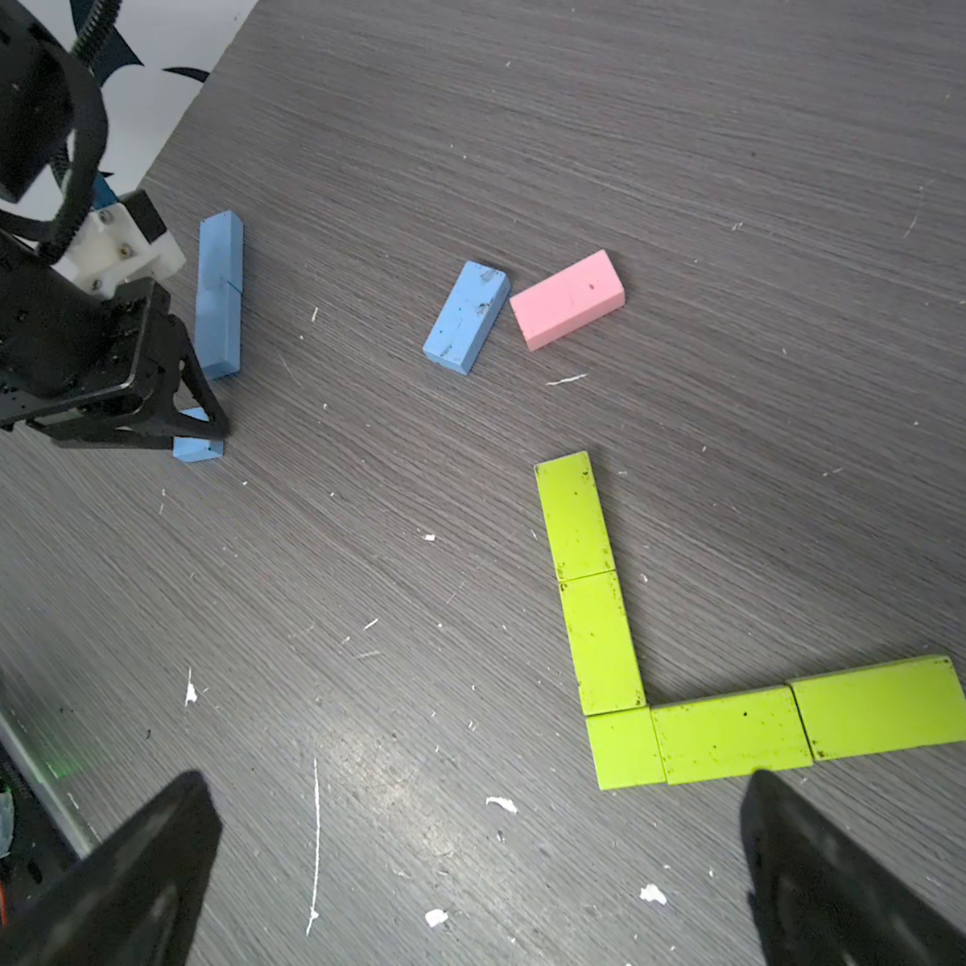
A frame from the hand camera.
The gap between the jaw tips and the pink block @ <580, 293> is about 26.7 cm.
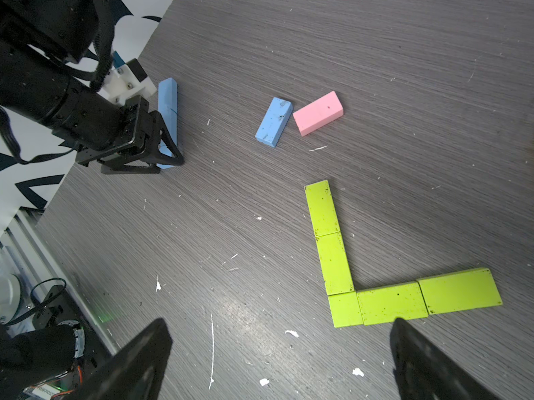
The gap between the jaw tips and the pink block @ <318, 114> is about 25.6 cm.
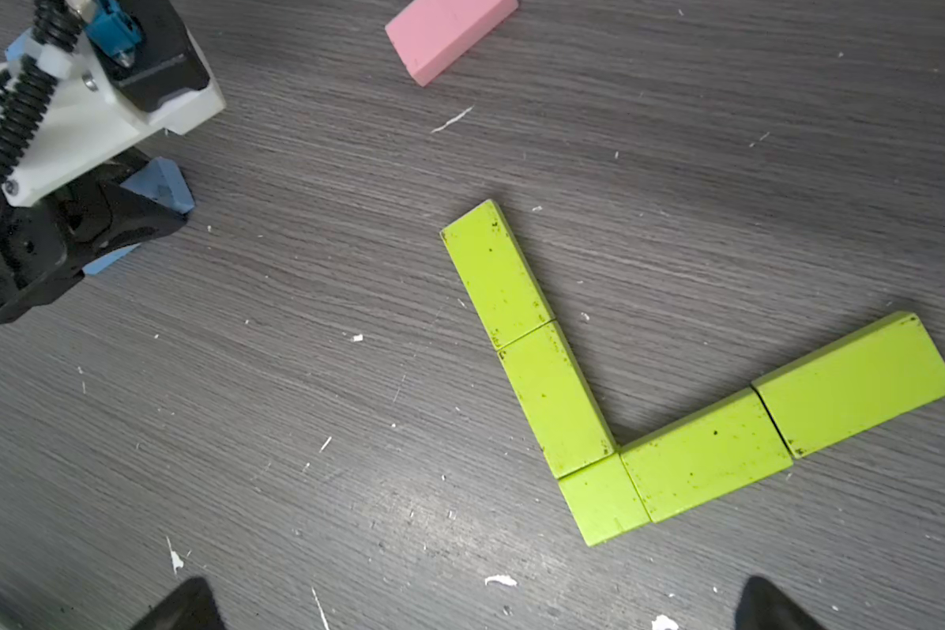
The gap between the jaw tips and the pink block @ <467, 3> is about 23.7 cm.
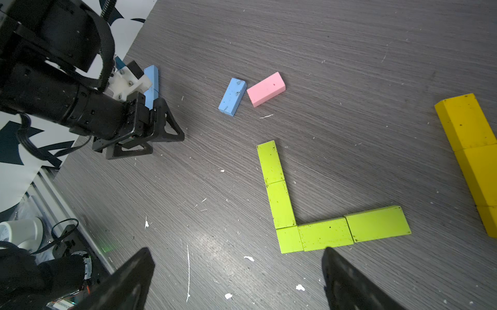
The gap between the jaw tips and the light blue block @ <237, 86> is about 27.7 cm.
